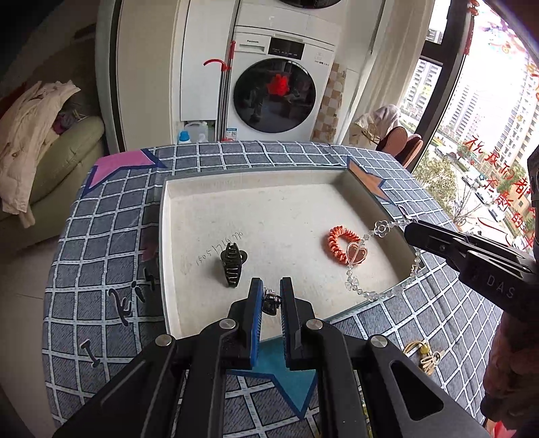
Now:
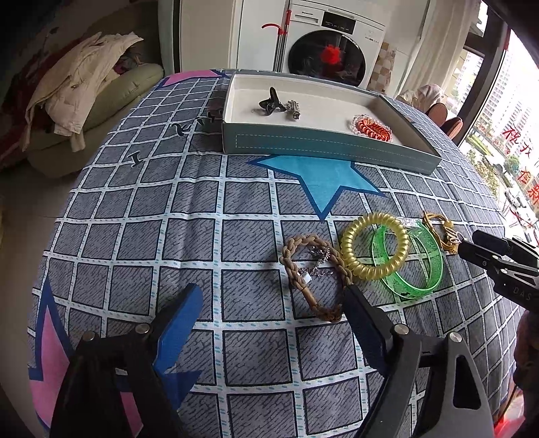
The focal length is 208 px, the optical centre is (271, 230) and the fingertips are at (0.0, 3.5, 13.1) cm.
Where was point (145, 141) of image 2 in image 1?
[89, 322]
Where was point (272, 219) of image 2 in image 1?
[257, 432]
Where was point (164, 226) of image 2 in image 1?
out of view
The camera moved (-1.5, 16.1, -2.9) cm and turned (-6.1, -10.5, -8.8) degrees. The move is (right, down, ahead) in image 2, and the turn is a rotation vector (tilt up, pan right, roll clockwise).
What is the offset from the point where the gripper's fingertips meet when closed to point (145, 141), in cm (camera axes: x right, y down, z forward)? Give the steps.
Same point in image 1: (89, 322)
Lens distortion: too large to triangulate
Estimated depth ≈ 20.5 cm
Right of the camera ≈ -15.5 cm
Down from the camera ≈ -11.0 cm
From the fingertips = (right, down, depth) − fingertips = (-15.5, -11.0, 20.5) − (0.0, 3.5, 13.1) = (-15.5, -14.5, 7.4) cm
Would closing now pinch that exact spot? no
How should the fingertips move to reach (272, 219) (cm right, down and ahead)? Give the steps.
Same point in image 1: (257, 432)
Lens distortion: too large to triangulate
Estimated depth ≈ 15.8 cm
Right of the camera = (x − centre x) × depth ÷ focal length = (272 − 271) × 15.8 ÷ 208 = 0.1 cm
Down from the camera = (y − centre y) × depth ÷ focal length = (219 − 230) × 15.8 ÷ 208 = -0.8 cm
From the fingertips = (right, down, depth) − fingertips = (0.1, -0.8, 15.8) − (0.0, 3.5, 13.1) = (0.1, -4.3, 2.7) cm
Would closing now pinch that exact spot? no
